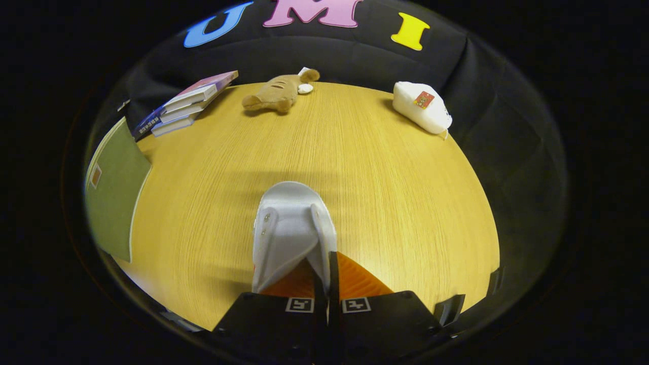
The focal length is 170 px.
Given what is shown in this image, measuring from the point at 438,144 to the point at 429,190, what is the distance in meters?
0.195

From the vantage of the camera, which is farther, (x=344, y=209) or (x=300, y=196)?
(x=344, y=209)

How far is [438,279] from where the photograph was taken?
0.170 meters

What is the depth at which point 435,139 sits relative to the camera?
36.0 cm

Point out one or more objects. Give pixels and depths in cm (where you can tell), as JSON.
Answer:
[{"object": "white pouch", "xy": [423, 109], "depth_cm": 30.2}, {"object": "wooden bench", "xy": [385, 172], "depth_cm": 27.0}, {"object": "green folder", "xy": [114, 192]}, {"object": "white shoe", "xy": [290, 228], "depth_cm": 16.4}]

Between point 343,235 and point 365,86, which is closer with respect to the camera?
point 343,235

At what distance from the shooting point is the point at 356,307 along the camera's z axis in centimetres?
6.0

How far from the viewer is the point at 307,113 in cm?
34.8

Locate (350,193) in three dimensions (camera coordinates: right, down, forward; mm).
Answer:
(31, 7, 239)

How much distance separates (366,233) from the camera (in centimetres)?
20.6

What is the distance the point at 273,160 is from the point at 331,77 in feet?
1.796

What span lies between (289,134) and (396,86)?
0.326 metres

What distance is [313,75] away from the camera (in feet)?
1.173

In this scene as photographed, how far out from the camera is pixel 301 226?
0.541ft

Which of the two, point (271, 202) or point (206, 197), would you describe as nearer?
point (271, 202)

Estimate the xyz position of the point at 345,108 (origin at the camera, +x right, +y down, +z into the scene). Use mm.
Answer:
(44, -238, 382)

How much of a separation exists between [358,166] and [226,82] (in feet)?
1.620

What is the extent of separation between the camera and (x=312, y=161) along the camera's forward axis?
0.868 feet
